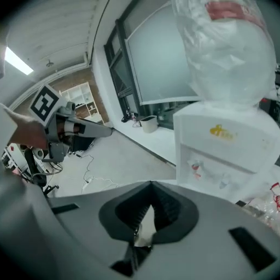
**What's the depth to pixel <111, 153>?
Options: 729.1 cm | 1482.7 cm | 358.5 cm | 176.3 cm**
176.3 cm

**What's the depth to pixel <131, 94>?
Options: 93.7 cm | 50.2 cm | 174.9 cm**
174.9 cm

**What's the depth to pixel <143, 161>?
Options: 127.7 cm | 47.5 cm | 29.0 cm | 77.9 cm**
127.7 cm

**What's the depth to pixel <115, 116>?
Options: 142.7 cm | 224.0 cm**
224.0 cm

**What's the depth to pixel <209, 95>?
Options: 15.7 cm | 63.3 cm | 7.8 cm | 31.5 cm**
15.7 cm

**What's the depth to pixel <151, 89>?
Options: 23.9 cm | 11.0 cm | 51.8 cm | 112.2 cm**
112.2 cm

